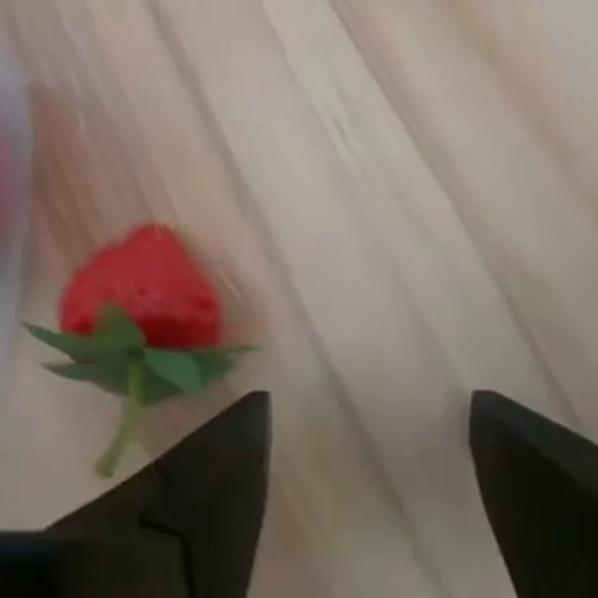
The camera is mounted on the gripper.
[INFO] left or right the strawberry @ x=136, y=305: Left
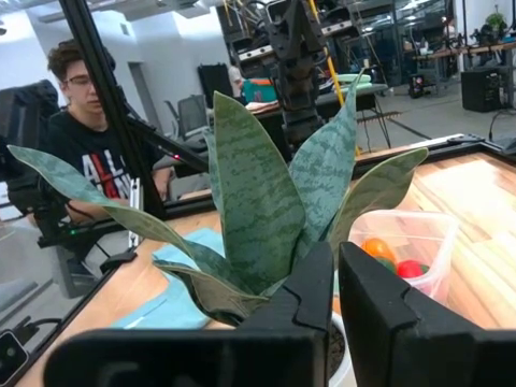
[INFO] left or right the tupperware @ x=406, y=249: Right
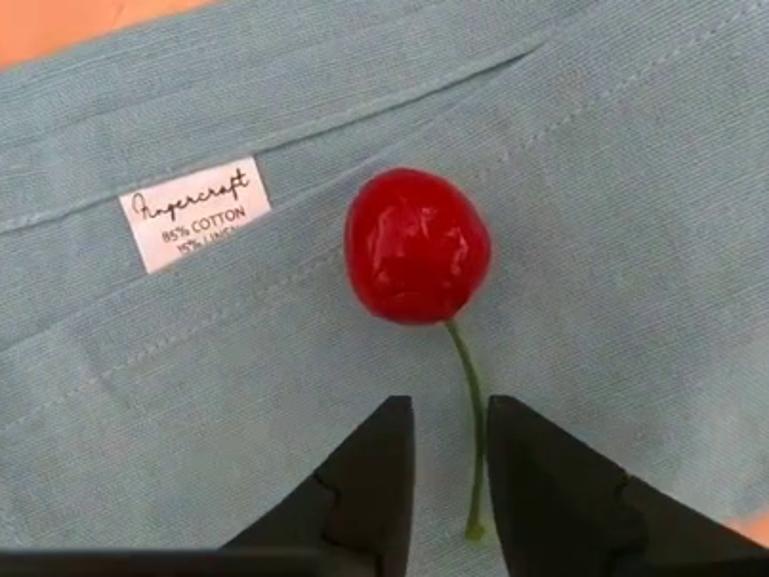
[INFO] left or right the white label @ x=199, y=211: Left
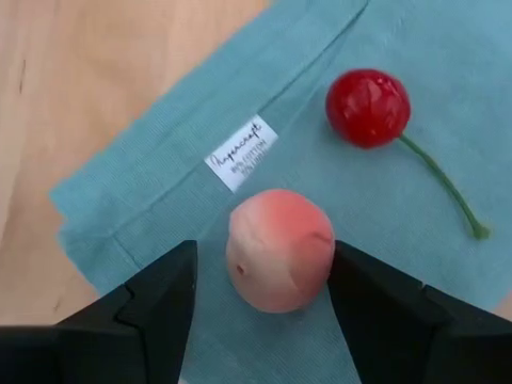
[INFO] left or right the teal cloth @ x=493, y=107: Right
